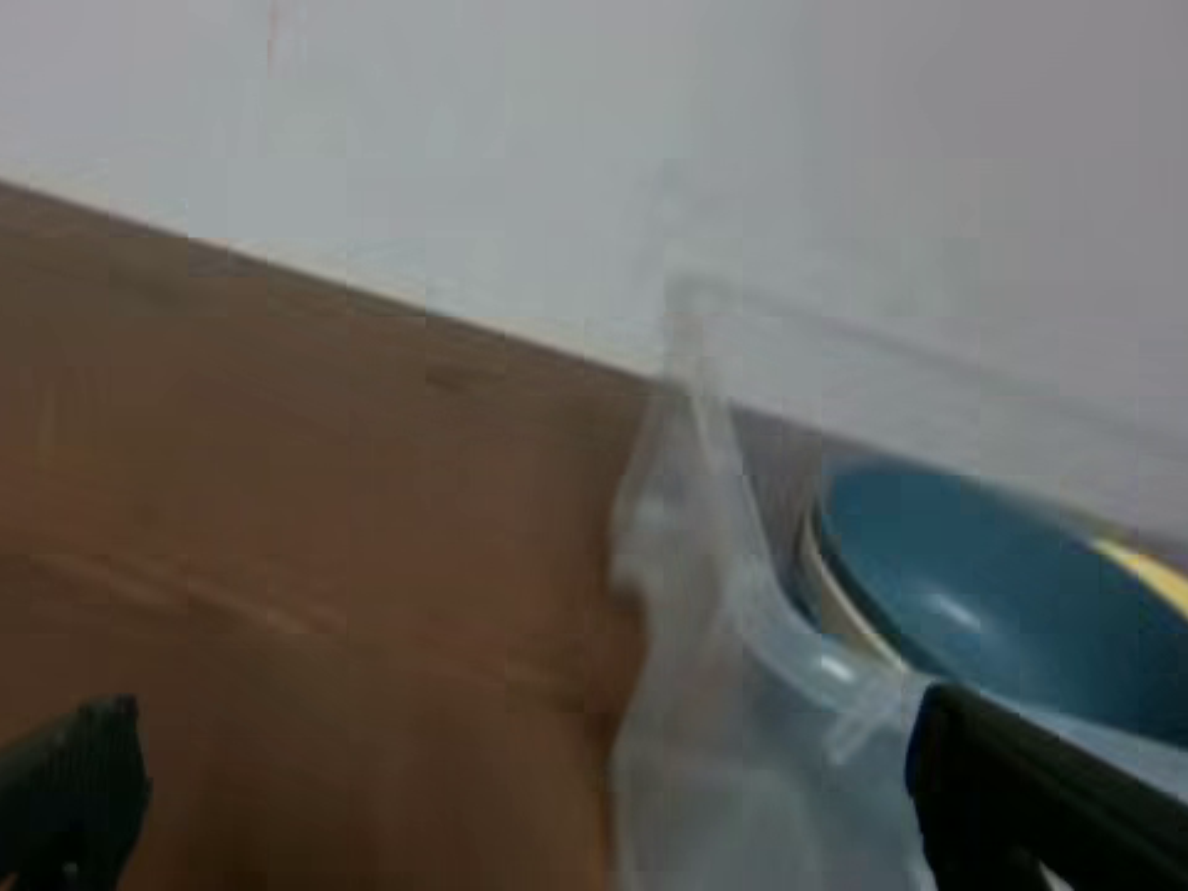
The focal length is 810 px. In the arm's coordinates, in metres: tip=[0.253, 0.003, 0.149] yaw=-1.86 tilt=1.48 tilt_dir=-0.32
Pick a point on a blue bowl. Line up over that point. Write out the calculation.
Blue bowl: at (1025, 607)
Where the gripper would land: below the picture
Offset right in the picture ≈ 0.280 m
Offset up in the picture ≈ 0.210 m
Picture right, in the arm's axes = (cos(yaw), sin(yaw)) = (cos(-1.86), sin(-1.86)) = (-0.285, -0.958)
Picture up, in the arm's axes = (-sin(yaw), cos(yaw)) = (0.958, -0.285)
Move = offset right × picture right + offset up × picture up = 0.280 × (-0.285, -0.958) + 0.210 × (0.958, -0.285) = (0.121, -0.328) m
Goal = tip + move = (0.253, 0.003) + (0.121, -0.328) = (0.374, -0.325) m
Distance to move = √(0.121² + (-0.328)²) = 0.350 m
Lined up before the move (within 0.02 m)? 0.350 ≥ 0.02, so no
